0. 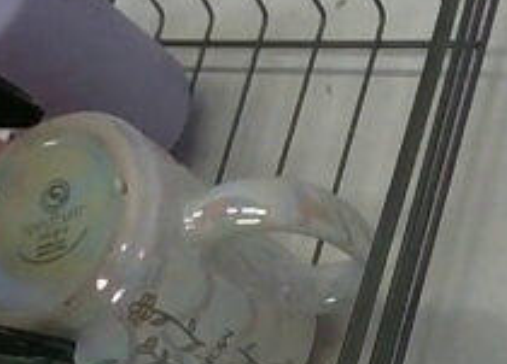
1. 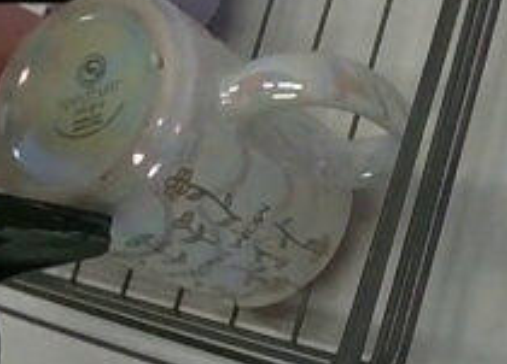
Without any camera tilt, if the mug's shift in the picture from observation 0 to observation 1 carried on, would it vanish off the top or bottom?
top
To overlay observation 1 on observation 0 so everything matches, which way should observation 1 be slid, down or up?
down
